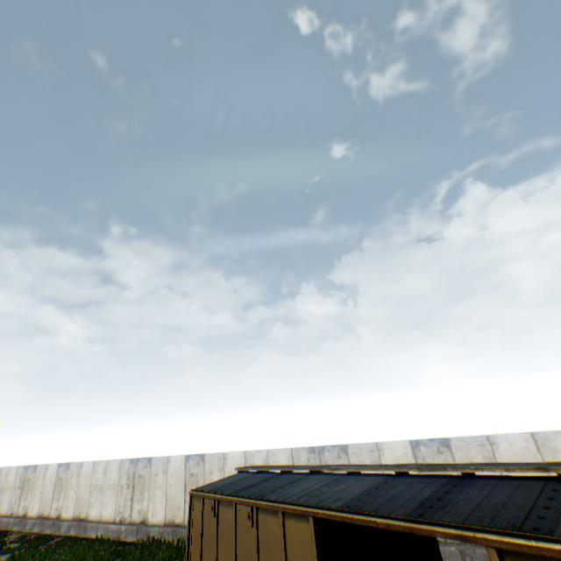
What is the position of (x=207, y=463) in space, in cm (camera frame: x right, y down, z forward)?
(-360, 900, 1381)

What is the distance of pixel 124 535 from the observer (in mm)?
14547

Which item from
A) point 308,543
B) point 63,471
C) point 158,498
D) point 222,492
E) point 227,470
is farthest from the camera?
point 63,471

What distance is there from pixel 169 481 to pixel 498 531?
16165mm

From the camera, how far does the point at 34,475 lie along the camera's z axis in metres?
19.3

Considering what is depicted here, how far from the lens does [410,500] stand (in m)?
3.82

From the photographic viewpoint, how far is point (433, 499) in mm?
3682

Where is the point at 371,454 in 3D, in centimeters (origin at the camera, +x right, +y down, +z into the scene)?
(351, 673, 1084)

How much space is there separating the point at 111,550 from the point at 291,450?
957 centimetres

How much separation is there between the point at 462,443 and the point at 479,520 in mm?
8601

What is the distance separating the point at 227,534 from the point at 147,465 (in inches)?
472

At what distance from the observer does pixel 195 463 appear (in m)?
14.1

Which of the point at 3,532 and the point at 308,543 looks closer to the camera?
the point at 308,543

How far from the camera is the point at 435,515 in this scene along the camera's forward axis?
10.6ft

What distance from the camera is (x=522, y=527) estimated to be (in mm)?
2645

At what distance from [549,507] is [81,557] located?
1779 cm

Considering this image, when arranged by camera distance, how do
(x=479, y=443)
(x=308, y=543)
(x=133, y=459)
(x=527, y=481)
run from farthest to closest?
(x=133, y=459) → (x=479, y=443) → (x=308, y=543) → (x=527, y=481)

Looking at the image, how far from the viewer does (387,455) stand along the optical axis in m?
10.6

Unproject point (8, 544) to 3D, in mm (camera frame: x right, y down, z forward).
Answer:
(-15677, 15222, 16156)

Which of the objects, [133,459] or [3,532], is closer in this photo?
[133,459]

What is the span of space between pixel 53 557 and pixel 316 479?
1579 centimetres

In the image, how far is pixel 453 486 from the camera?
3.92 m

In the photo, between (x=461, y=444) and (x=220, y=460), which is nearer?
(x=461, y=444)
